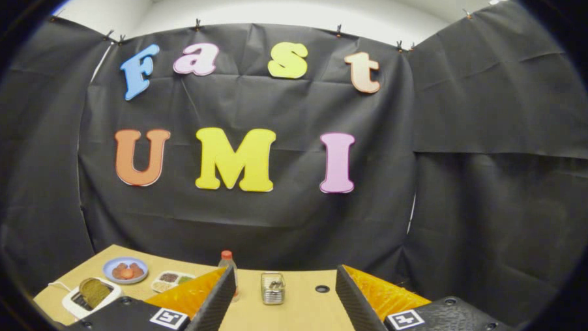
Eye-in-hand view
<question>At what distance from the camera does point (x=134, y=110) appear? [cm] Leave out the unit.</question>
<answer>79.7</answer>
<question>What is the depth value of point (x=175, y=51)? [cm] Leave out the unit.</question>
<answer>83.5</answer>
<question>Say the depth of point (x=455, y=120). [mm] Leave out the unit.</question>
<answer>696</answer>
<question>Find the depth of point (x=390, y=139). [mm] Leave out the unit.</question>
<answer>986</answer>
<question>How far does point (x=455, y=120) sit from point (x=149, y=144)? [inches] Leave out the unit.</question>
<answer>55.1</answer>
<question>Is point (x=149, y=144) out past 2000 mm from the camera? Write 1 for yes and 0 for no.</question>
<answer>0</answer>
